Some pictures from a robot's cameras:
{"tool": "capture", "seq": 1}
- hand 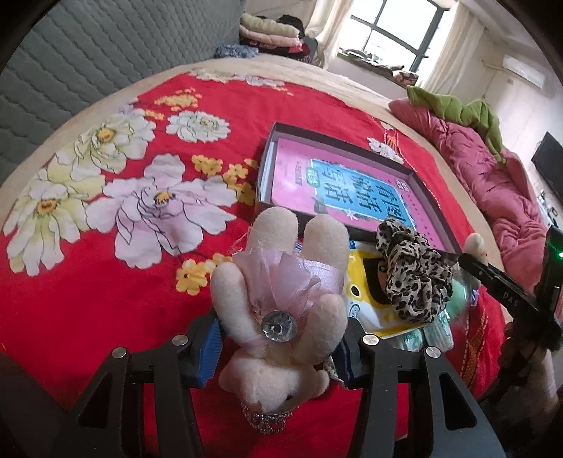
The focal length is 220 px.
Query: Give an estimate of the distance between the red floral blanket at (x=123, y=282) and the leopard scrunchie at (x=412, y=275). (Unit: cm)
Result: About 22.9 cm.
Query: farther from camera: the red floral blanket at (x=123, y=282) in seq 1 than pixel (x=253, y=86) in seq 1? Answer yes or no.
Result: No.
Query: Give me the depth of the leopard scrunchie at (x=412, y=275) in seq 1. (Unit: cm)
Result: About 14.6 cm.
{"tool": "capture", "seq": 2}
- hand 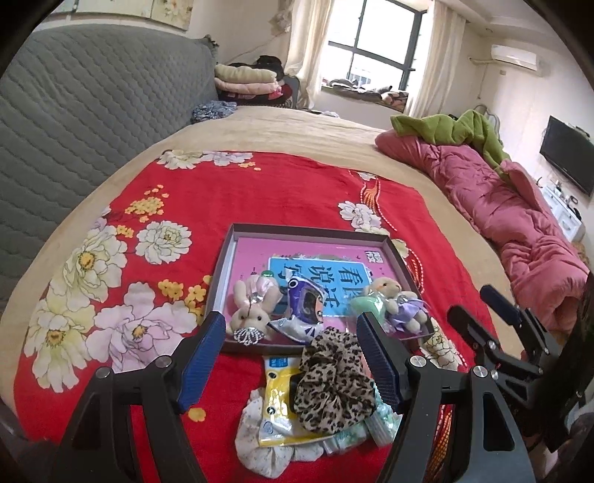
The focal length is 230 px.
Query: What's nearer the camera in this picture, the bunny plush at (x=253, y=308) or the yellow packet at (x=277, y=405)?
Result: The yellow packet.
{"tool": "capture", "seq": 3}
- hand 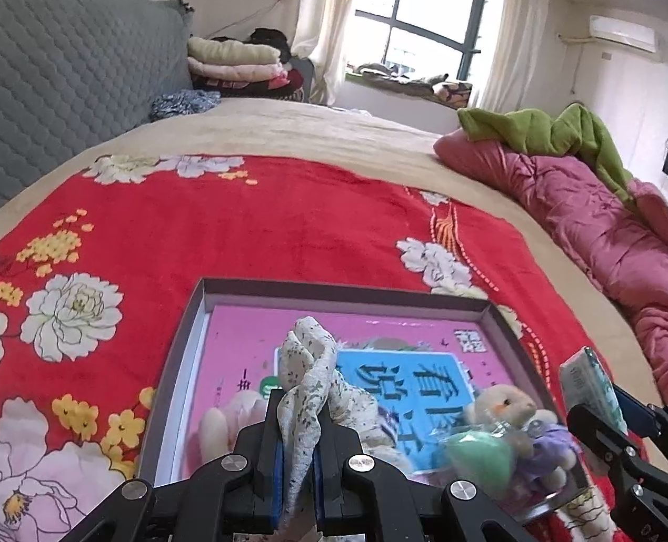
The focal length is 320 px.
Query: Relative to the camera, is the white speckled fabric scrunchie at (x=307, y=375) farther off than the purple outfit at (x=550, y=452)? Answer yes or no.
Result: No.
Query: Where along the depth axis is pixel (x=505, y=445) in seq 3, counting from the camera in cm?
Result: About 16.4 cm.
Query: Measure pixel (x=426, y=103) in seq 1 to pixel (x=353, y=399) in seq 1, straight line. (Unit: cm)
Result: About 120.8 cm.
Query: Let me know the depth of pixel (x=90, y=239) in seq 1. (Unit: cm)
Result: About 14.1 cm.
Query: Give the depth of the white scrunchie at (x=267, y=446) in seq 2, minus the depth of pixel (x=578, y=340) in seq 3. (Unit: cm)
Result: -19.6 cm.
